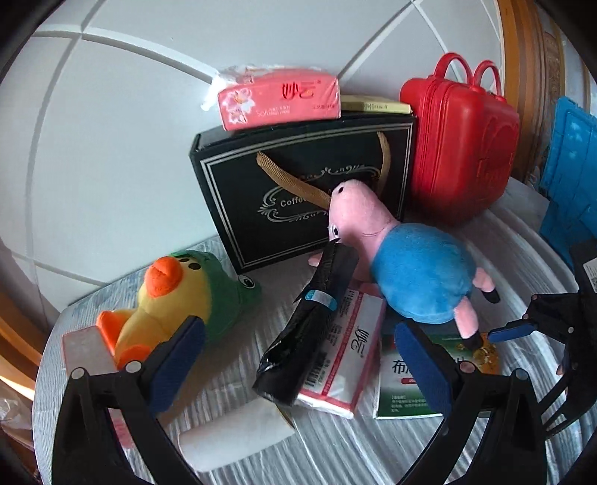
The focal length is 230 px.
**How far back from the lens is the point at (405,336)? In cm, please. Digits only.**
9.7

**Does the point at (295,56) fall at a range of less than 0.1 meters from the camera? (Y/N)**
N

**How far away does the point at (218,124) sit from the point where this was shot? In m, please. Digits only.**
0.272

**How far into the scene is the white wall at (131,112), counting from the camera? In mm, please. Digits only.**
207

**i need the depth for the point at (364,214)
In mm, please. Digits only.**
217

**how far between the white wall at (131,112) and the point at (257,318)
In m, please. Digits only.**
0.324

